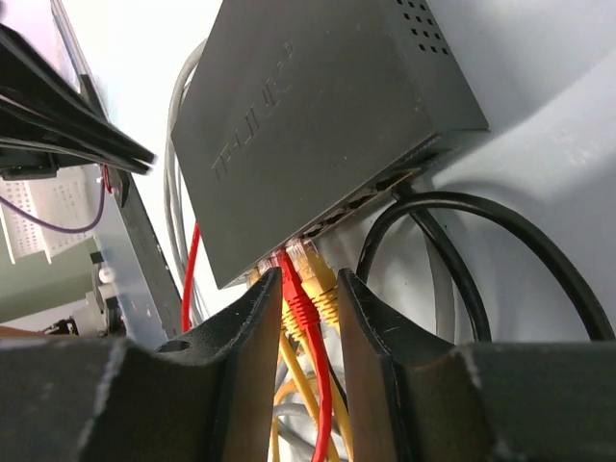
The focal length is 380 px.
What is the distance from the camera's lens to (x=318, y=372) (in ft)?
0.520

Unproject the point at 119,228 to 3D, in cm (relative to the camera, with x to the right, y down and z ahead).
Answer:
(-32.3, -0.8, 62.8)

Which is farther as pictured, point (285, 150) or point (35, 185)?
point (35, 185)

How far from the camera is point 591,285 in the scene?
0.100 meters

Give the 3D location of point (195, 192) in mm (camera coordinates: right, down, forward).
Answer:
(-67, -23, 215)

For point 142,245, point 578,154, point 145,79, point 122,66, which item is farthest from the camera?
point 142,245

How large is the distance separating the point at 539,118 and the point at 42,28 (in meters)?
0.846

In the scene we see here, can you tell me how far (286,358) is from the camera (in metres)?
0.174

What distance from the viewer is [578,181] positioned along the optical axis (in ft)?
0.316

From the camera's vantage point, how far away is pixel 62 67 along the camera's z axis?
698mm

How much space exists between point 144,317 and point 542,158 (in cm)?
66.7

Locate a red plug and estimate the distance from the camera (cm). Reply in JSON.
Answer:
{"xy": [296, 289], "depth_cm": 15.6}

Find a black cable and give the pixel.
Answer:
(452, 257)

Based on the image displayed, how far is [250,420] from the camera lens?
7.4 centimetres

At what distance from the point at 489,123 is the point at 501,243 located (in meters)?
0.037

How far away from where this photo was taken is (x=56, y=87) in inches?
5.38

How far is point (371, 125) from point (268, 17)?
0.207 ft

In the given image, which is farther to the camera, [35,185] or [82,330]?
[82,330]

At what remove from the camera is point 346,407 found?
0.161m
